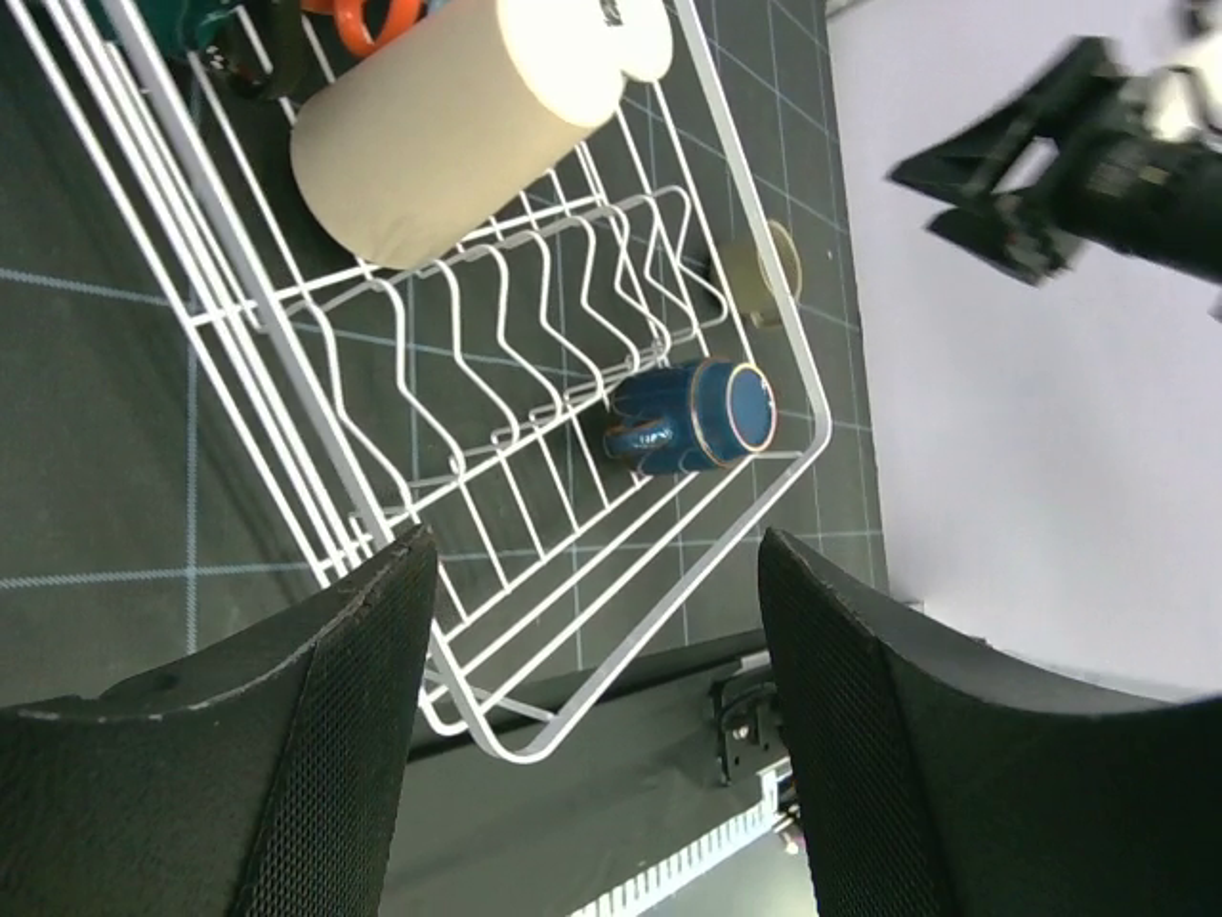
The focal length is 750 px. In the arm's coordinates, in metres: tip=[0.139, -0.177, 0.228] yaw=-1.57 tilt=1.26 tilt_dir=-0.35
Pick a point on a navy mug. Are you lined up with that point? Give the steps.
Navy mug: pixel (697, 415)
Where the gripper would land if lowered straight down: (194, 595)
Offset right in the image ~ 0.209 m
Offset up in the image ~ 0.101 m
Image right, in the arm's axes = (cos(yaw), sin(yaw)) = (cos(-1.57), sin(-1.57)) = (0.001, -1.000)
Image up, in the arm's axes = (-sin(yaw), cos(yaw)) = (1.000, 0.001)
Move = offset right * image right + offset up * image up = 0.209 * (0.001, -1.000) + 0.101 * (1.000, 0.001) = (0.101, -0.209) m
New position = tip + move = (0.139, -0.177) + (0.101, -0.209) = (0.240, -0.386) m
Length of the move = sqrt(0.101**2 + (-0.209)**2) = 0.232 m
Lined up (within 0.02 m)? 0.232 >= 0.02, so no
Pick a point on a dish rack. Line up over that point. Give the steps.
Dish rack: pixel (659, 314)
Where the gripper would land if lowered straight down: (194, 595)
Offset right in the image ~ 0.286 m
Offset up in the image ~ 0.213 m
Image right, in the arm's axes = (cos(yaw), sin(yaw)) = (cos(-1.57), sin(-1.57)) = (0.001, -1.000)
Image up, in the arm's axes = (-sin(yaw), cos(yaw)) = (1.000, 0.001)
Move = offset right * image right + offset up * image up = 0.286 * (0.001, -1.000) + 0.213 * (1.000, 0.001) = (0.213, -0.286) m
New position = tip + move = (0.139, -0.177) + (0.213, -0.286) = (0.352, -0.463) m
Length of the move = sqrt(0.213**2 + (-0.286)**2) = 0.357 m
Lined up before the move (within 0.02 m)? 0.357 >= 0.02, so no
